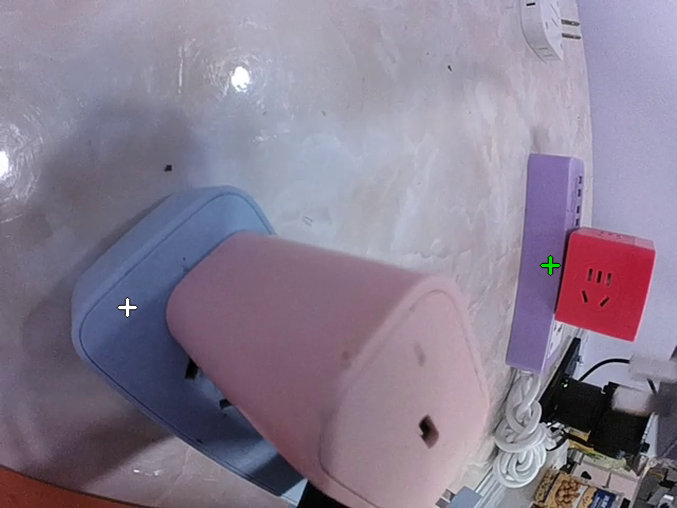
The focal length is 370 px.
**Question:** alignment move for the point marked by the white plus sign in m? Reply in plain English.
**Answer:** Roughly 0.038 meters left and 0.054 meters up.

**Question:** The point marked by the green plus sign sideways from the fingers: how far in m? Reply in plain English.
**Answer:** Roughly 0.139 meters right.

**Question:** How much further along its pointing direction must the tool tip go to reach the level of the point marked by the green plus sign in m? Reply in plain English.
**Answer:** I'd say 0.133 meters.

